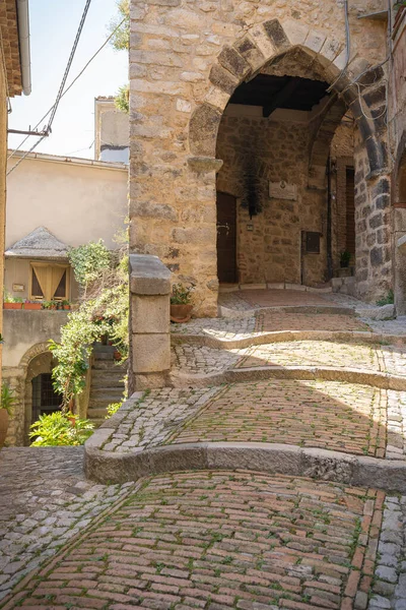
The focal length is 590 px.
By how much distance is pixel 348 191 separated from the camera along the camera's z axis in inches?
565

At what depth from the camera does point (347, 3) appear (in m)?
9.10

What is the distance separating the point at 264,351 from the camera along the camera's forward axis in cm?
614

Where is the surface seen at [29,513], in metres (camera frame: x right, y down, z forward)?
(-1.01, 1.22, 3.45)

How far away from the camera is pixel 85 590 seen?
229 centimetres

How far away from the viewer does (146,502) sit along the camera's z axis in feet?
10.4

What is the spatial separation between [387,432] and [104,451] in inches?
73.6

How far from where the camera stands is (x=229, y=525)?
273 centimetres

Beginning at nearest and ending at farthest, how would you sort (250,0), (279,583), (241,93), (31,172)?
(279,583), (250,0), (241,93), (31,172)

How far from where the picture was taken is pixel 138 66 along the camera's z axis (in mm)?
8367

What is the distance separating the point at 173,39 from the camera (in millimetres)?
8516

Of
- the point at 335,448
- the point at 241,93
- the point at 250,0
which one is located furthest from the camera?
the point at 241,93

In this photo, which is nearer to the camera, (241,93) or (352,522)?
(352,522)

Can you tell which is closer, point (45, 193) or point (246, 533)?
point (246, 533)

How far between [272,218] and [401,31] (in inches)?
204

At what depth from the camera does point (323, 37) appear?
9.02 metres

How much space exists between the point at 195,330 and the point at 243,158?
22.1 ft

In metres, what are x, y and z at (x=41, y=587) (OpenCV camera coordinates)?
(-0.65, 1.13, 2.38)

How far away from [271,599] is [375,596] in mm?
401

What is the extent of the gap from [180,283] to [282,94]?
18.9 feet

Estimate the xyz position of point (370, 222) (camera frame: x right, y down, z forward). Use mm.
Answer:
(2650, -1305, 9312)

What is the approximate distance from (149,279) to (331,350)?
199 cm
